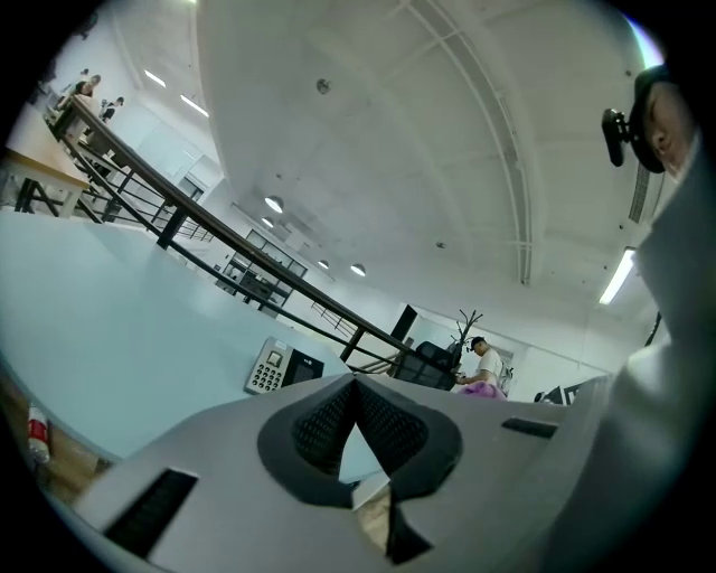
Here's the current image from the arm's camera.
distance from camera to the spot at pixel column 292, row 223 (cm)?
604.2 centimetres
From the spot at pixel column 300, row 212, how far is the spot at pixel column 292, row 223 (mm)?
965 millimetres
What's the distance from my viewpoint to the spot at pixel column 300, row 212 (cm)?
526.9 centimetres
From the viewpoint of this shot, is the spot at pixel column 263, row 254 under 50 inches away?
Yes
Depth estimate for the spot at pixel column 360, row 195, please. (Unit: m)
3.621 metres
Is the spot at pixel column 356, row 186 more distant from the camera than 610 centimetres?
No
